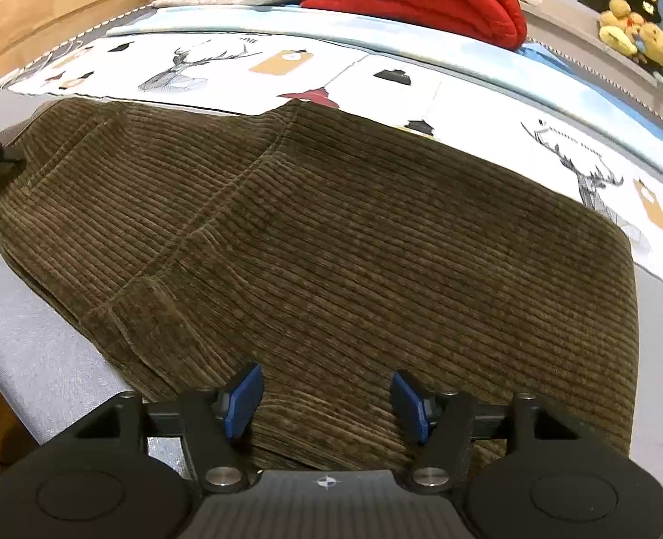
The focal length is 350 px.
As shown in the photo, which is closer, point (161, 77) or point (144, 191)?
point (144, 191)

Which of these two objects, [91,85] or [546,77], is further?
[546,77]

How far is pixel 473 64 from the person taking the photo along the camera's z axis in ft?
1.758

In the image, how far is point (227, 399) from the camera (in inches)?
3.62

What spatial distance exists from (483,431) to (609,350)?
14.6cm

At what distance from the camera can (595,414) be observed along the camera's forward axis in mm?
140

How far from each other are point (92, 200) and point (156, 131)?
0.281 feet

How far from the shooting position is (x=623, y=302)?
170mm

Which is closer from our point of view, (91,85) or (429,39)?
(91,85)

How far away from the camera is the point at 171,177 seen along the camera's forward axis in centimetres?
24.1

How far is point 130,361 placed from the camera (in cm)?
15.8

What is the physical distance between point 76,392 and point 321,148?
9.18 inches

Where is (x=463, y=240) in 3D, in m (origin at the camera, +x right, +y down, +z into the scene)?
(0.081, -0.019, 0.204)

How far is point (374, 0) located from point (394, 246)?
79.1 cm

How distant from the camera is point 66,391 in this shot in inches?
6.35

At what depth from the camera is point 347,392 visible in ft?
0.524

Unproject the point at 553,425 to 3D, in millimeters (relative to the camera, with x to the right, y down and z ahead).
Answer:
(57, 38, 69)
